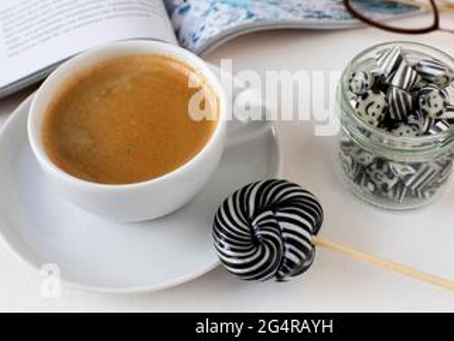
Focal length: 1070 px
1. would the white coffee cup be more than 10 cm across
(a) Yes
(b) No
(b) No
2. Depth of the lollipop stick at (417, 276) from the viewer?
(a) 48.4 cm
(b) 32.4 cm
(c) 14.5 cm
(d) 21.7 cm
(a) 48.4 cm
